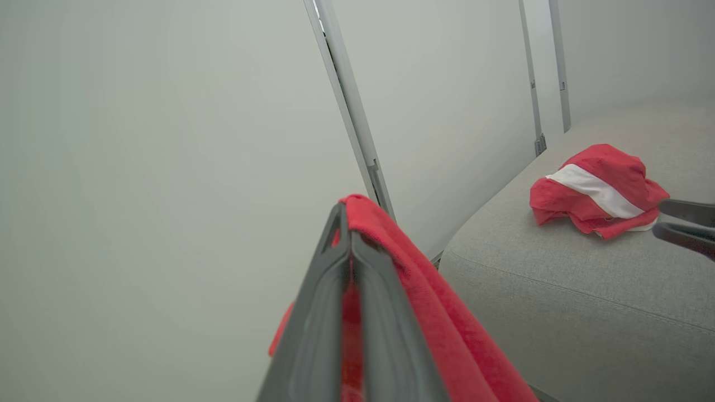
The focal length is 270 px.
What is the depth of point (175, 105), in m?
0.479
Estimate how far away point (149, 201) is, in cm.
46.4
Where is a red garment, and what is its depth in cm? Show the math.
Position in the image: (599, 191)
Endpoints: (591, 231), (610, 145)
Size in pixels = √((610 − 591)² + (231 − 145)²) = 88 px
Physical size ≈ 13.5 cm
Depth = focal length × physical size ÷ size in pixels = 270 × 13.5 ÷ 88 = 41.4 cm
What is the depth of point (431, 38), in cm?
88.3
